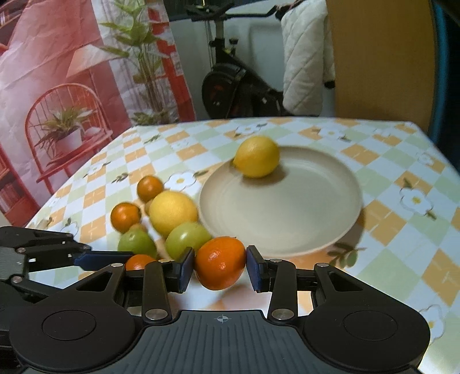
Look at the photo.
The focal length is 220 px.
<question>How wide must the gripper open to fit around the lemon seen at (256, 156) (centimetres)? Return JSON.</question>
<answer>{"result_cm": 6.2}</answer>
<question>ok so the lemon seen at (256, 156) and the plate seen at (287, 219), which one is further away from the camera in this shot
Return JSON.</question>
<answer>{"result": "lemon"}</answer>
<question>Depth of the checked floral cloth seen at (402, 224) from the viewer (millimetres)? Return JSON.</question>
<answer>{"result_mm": 182}</answer>
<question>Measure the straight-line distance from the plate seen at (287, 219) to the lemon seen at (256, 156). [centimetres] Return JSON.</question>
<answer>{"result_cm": 9.0}</answer>
